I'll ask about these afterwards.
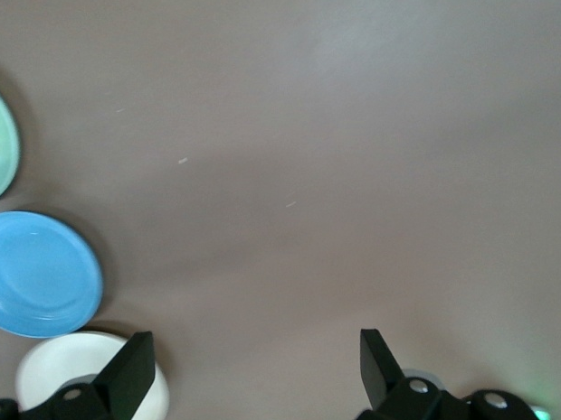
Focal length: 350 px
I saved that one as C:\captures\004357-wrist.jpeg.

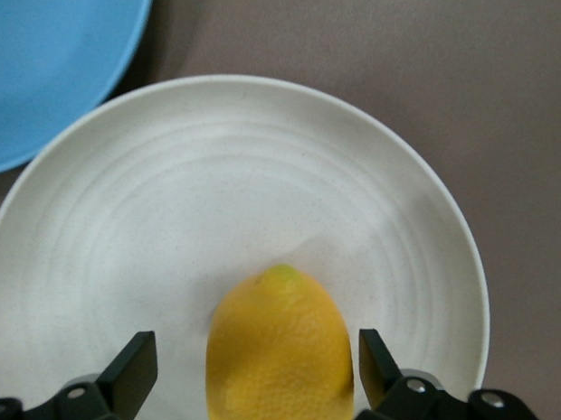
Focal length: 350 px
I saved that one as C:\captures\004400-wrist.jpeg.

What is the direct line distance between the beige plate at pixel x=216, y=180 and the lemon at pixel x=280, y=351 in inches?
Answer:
Roughly 3.1 inches
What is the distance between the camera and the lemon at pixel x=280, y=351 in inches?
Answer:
Roughly 4.9 inches
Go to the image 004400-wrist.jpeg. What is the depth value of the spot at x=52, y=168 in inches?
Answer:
Roughly 5.6 inches
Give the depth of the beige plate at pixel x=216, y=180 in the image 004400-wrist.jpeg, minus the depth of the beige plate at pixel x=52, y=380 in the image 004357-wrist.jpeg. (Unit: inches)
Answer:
-15.8 inches
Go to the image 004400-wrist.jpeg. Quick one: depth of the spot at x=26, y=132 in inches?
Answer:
Roughly 5.8 inches
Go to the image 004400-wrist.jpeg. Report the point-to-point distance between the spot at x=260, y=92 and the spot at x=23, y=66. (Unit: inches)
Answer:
Roughly 4.3 inches
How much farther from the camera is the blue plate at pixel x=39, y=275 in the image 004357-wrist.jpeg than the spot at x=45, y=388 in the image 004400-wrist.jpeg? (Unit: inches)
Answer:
13.4 inches
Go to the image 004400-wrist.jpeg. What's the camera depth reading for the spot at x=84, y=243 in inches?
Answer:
Roughly 6.4 inches
